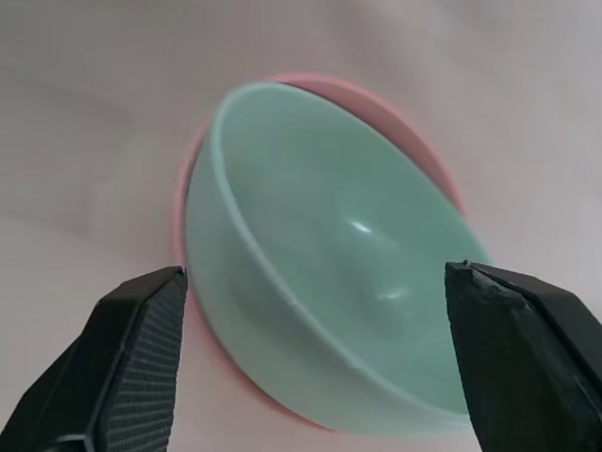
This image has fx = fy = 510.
Operator: Which is the closer of the two, pixel (101, 101) or pixel (549, 395)?
Robot: pixel (549, 395)
Operator: what depth is pixel (360, 250) at
Use inches.
Robot: 9.0
Operator: Depth check: which is nearer the camera, pixel (317, 91) or pixel (526, 336)?
Robot: pixel (526, 336)
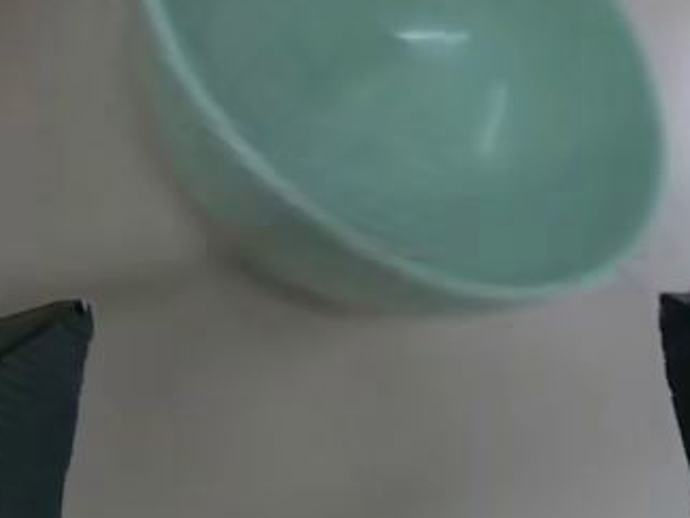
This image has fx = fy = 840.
Operator: what depth is pixel (478, 28) at
Use inches.
Robot: 9.4
Operator: Depth check: which is nearer the camera, pixel (490, 116) or pixel (28, 467)?
Robot: pixel (28, 467)
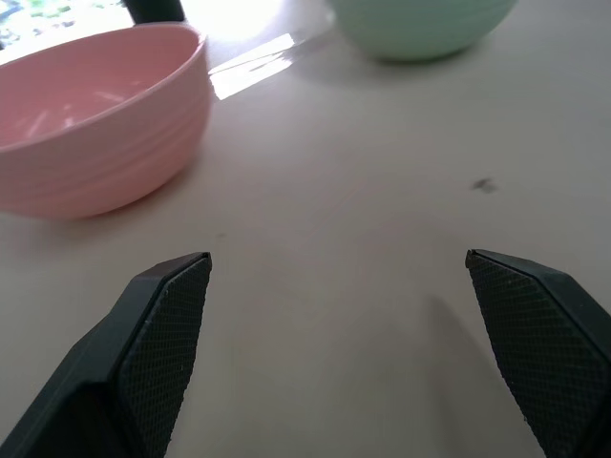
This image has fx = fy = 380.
Operator: what depth is pixel (305, 54) at
Use inches.
Robot: 10.8
Operator: Depth check: which is nearer the camera, pixel (276, 405) or pixel (258, 98)?
Robot: pixel (276, 405)
